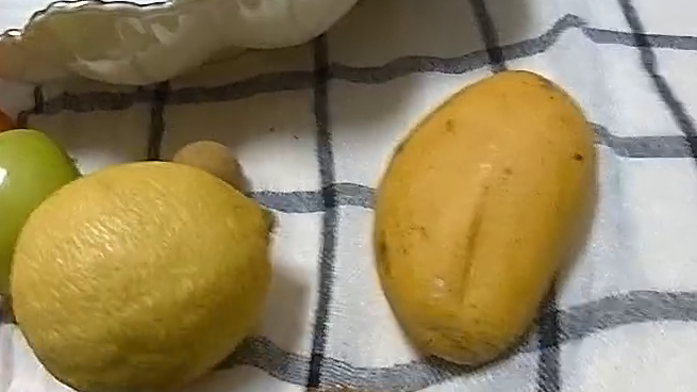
Drag the mango horizontally toward the nearest side edge of the frame. Which of its sides is at the front, right or left?
right
Suppose you stand behind the camera facing the same way. Which shoulder, right or left, is the mango farther from?
left
In a NumPy image array indexed as img[row, col] with row 0 at the top, is the row index of the lemon larger than that of the mango?
yes
Scanning sideways across the image, starting from which edge, left or right, would the lemon turn up sooner?
left
